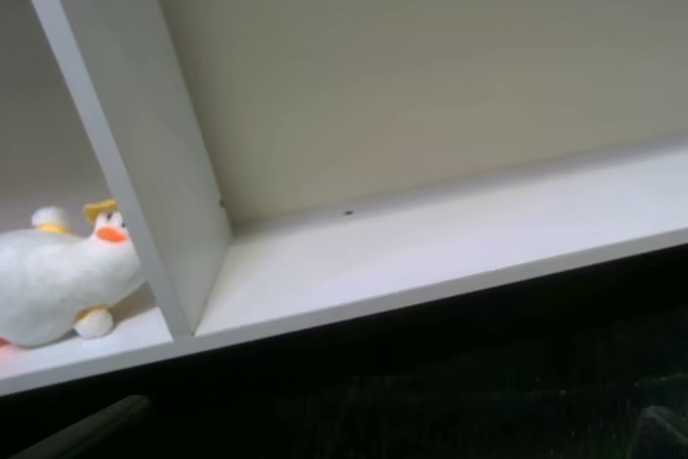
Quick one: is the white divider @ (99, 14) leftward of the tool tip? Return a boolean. True
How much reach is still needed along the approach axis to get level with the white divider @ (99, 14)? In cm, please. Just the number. 22.5
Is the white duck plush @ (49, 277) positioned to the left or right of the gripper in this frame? left
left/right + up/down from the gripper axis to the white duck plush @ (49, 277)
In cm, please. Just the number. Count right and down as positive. [-22.0, 8.3]
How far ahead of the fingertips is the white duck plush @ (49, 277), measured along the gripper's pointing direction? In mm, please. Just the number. 188
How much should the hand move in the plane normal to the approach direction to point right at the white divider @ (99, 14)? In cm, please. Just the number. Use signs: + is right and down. [-16.7, -6.3]
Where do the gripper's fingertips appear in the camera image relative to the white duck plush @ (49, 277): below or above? Below
